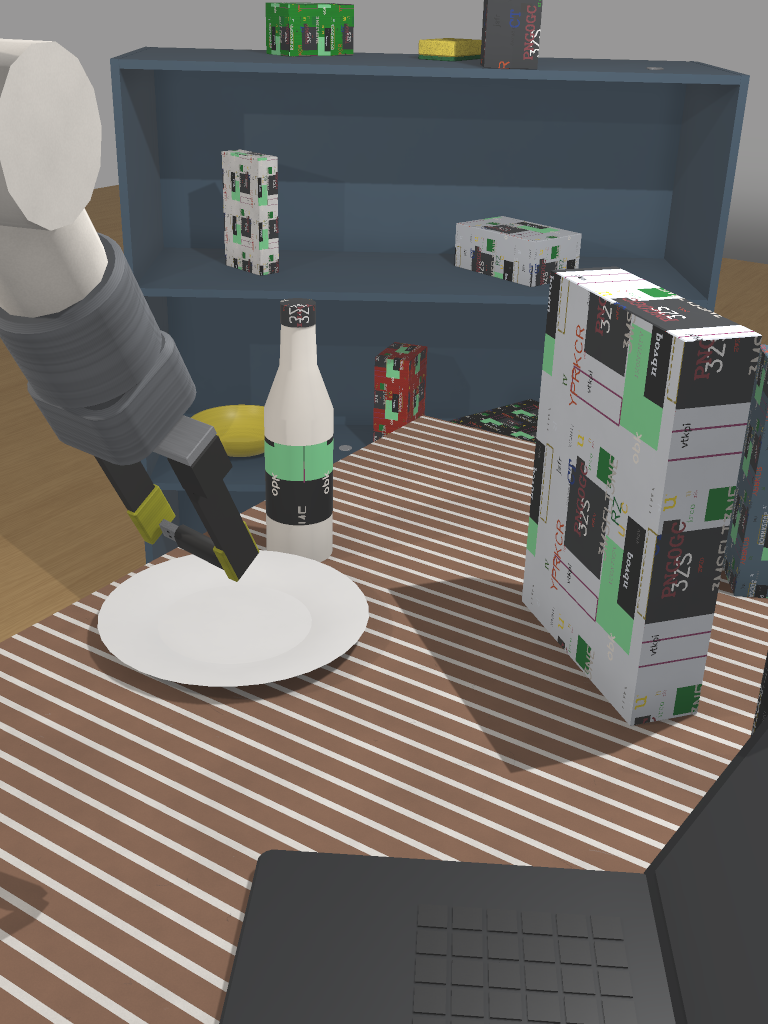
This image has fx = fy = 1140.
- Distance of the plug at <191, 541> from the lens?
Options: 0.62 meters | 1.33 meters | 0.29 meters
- 0.62 meters
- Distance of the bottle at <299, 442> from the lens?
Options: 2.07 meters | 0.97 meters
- 0.97 meters
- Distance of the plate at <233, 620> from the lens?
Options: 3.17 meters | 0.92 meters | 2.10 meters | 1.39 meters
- 0.92 meters
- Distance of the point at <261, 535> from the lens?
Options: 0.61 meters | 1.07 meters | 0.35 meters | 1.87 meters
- 1.07 meters
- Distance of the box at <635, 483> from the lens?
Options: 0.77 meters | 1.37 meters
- 0.77 meters
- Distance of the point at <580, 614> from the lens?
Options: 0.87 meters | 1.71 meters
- 0.87 meters
